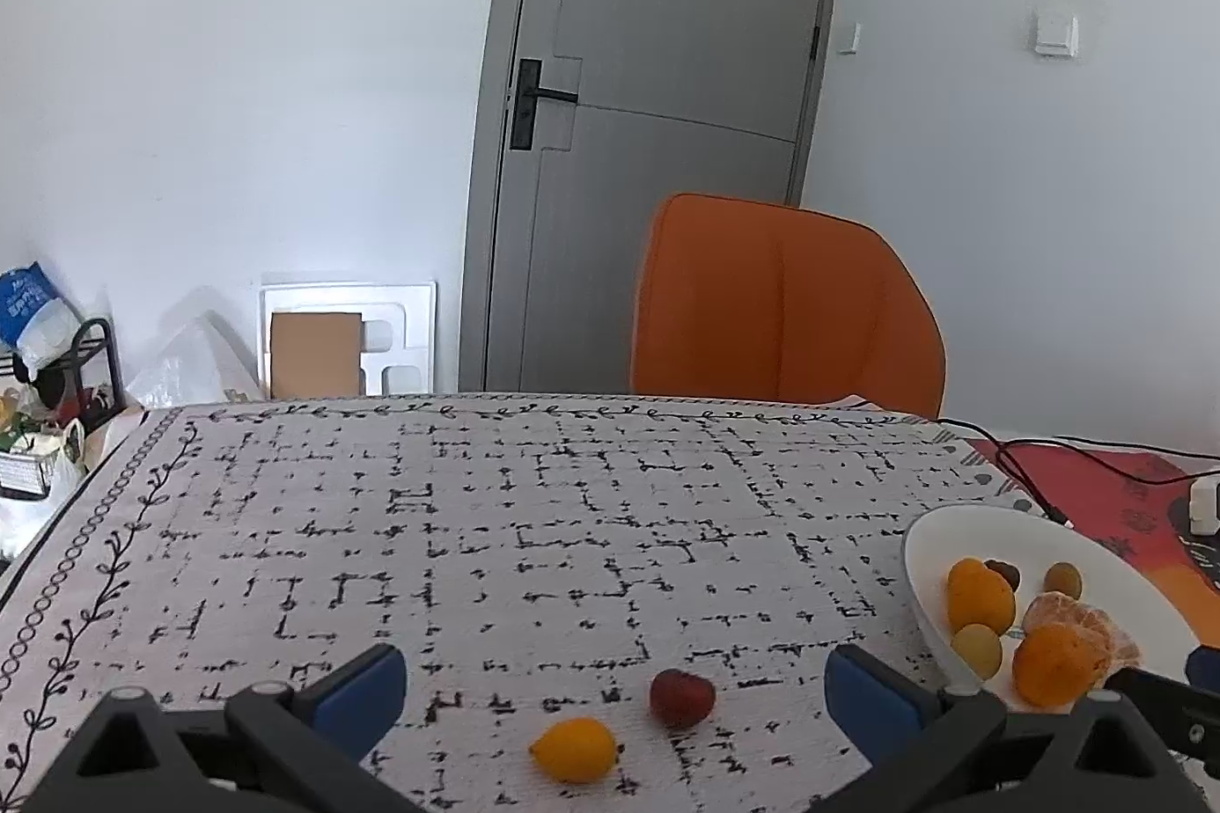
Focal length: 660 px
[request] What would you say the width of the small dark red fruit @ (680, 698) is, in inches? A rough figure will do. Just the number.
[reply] 1
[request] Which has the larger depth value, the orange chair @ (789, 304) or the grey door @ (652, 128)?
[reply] grey door
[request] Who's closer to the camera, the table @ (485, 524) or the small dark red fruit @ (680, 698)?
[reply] small dark red fruit
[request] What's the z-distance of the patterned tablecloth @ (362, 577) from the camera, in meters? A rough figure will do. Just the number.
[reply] 0.29
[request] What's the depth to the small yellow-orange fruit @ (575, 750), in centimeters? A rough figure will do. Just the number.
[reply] 21
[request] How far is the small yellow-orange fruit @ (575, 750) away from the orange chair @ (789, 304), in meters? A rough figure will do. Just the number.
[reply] 0.74
